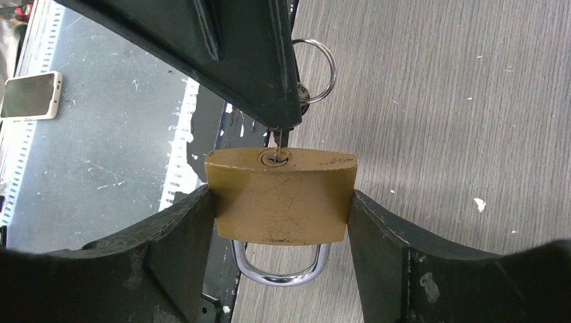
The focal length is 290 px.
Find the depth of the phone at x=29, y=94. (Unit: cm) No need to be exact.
50 cm
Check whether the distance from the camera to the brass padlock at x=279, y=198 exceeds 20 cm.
no
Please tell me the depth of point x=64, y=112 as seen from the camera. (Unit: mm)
469 mm
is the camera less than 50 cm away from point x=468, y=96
yes
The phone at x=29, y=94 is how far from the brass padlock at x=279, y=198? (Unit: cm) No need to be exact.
59 cm
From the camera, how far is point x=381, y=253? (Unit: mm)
99 mm
